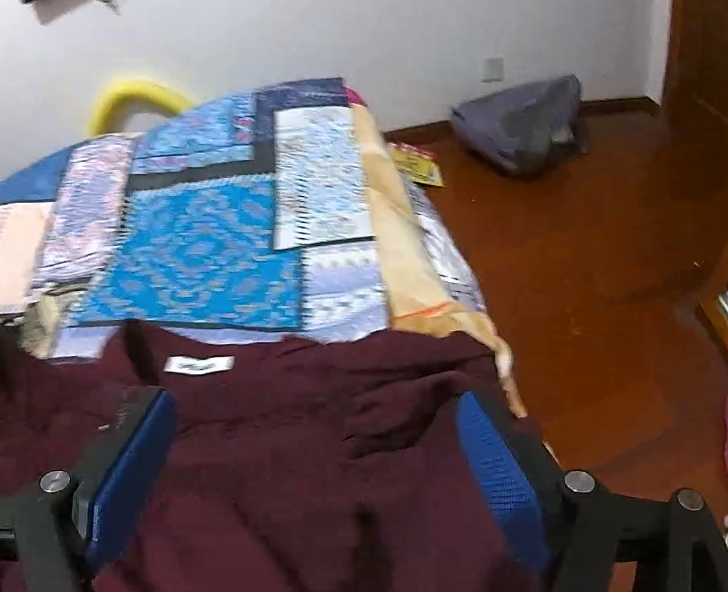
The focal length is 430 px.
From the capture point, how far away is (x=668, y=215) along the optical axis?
112.0cm

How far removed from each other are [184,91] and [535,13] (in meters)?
1.27

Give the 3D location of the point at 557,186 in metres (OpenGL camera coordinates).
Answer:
(0.636, 0.346, -1.254)

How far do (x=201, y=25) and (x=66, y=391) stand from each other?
3.985ft

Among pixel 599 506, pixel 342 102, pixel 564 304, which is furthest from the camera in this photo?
pixel 564 304

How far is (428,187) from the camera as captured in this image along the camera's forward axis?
1.32 m

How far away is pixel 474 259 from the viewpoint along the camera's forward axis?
43.96 inches

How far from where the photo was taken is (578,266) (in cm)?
104.6

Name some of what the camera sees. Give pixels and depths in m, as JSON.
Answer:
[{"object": "grey bag", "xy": [527, 124], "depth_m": 1.196}]

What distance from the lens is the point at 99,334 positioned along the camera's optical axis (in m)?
0.38

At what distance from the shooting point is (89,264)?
0.50 meters

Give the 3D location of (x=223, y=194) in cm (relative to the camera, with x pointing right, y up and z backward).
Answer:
(-19.2, 14.0, -55.1)

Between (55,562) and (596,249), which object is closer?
(55,562)

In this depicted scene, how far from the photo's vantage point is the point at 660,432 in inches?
28.57

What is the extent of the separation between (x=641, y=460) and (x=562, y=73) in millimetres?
1412

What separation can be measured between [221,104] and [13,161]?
1232 mm

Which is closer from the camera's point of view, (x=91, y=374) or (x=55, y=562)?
(x=55, y=562)

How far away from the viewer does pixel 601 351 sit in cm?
88.1
